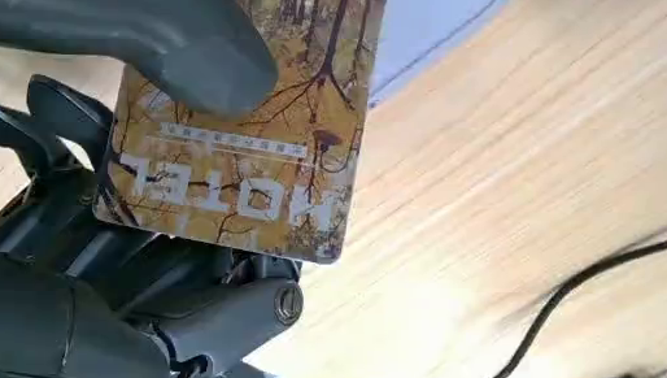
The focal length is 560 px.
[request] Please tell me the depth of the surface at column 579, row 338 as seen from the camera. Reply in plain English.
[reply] From where the picture was taken, the surface at column 579, row 338 is about 0.356 meters away.
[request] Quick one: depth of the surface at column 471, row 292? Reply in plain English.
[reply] From where the picture was taken, the surface at column 471, row 292 is about 0.308 meters away.
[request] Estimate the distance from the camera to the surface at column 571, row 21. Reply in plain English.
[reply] The estimated depth of the surface at column 571, row 21 from the camera is 0.216 meters.
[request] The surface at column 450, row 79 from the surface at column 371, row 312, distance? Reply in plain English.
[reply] Straight-line distance, the surface at column 450, row 79 to the surface at column 371, row 312: 0.135 meters.
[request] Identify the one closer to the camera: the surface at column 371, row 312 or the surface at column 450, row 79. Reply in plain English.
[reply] Checking the surface at column 371, row 312 against the surface at column 450, row 79, the one with less depth is the surface at column 450, row 79.
